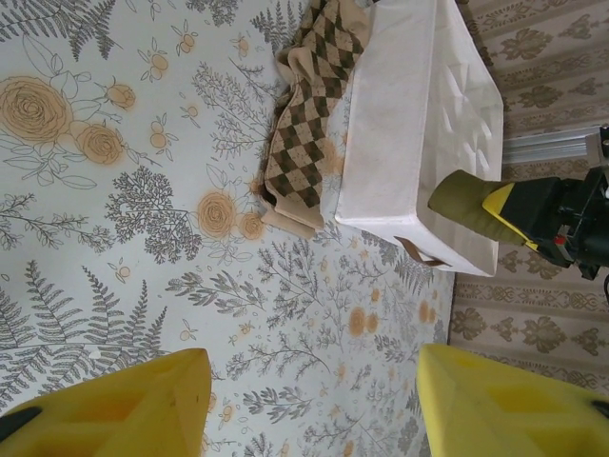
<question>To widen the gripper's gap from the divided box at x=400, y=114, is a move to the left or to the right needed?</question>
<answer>left</answer>
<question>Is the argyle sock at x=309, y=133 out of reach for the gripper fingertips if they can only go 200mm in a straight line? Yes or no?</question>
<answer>yes</answer>
